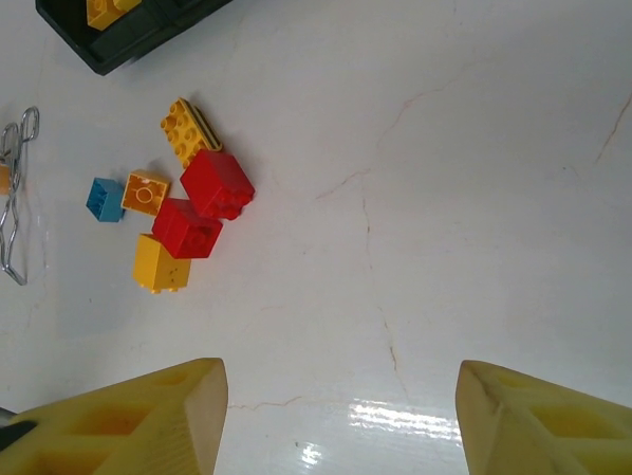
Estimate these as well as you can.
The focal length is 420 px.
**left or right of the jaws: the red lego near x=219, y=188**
left

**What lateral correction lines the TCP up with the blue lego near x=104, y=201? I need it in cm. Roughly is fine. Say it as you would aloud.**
twenty-three centimetres left

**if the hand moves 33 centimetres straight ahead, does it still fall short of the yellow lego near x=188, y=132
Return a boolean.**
false

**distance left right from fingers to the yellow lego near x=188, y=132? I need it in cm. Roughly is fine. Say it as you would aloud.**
twelve centimetres left

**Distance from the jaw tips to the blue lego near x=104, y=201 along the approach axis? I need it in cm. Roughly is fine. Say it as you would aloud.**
thirty centimetres

